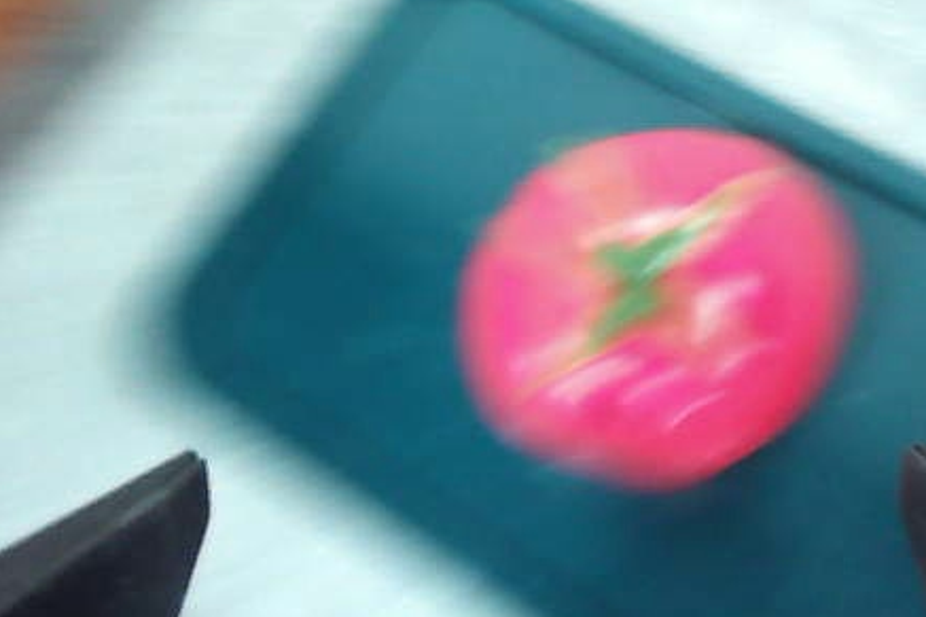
the tray at (753, 596) lateral side relative to the gripper: right
the tray at (753, 596) approach depth from the fingertips: 7.7 centimeters
the tomato L-R distance from jaws: right by 1.9 centimeters
TCP to the tomato along tool axis: 6.8 centimeters
Wrist-cam up/down from the gripper axis toward the tray at (753, 596): down
